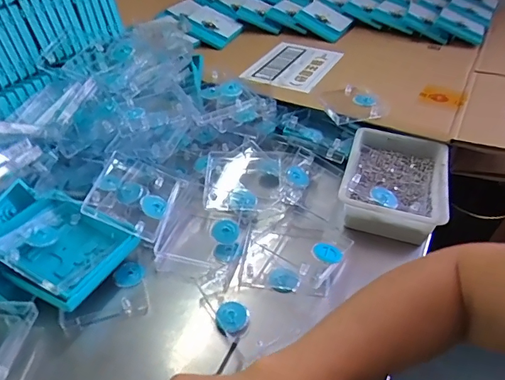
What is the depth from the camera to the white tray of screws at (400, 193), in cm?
55.9
